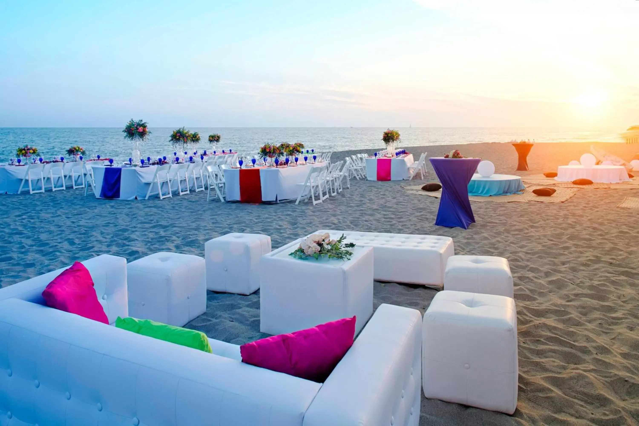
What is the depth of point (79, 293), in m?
1.918
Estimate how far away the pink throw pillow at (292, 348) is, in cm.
136.2
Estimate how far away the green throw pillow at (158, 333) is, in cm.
163.6
